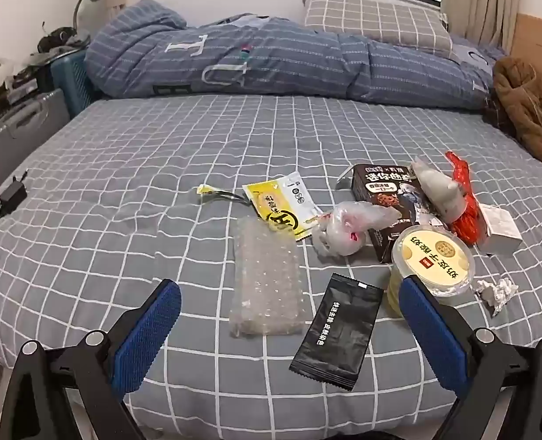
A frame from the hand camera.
Question: What is the distance between the camera and the point at (212, 395)?
Answer: 20.0 cm

Question: Based on this photo, what's the distance between the point at (137, 46) and the point at (260, 357)?
Answer: 105.9 cm

Question: What's the z-distance of the point at (425, 372) from the camera?
Answer: 19.8 cm

Question: depth of the point at (135, 295) relative to the point at (162, 418), how much more
Answer: 7.2 cm

Question: What depth does the camera see the point at (260, 357) at?
Answer: 22.2 cm

Question: Find the depth of the point at (375, 74).
Answer: 72.9 cm

